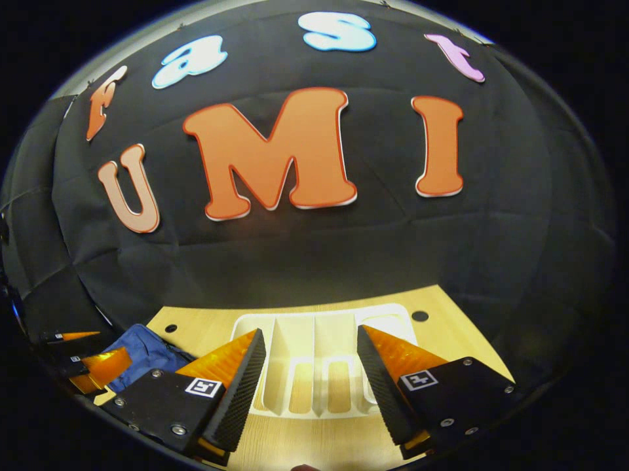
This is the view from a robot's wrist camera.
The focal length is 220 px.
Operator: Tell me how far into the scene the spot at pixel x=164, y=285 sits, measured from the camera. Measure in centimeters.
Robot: Approx. 58.2 cm.
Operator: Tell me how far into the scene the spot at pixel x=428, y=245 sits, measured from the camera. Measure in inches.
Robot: Approx. 19.8 in.
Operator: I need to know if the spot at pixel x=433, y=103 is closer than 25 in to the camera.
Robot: Yes.
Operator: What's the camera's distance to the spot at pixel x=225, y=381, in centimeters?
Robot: Approx. 7.1 cm.
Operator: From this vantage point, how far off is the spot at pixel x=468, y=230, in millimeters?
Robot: Approx. 472 mm.
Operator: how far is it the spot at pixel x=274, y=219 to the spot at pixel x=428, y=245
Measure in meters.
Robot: Approx. 0.404 m.
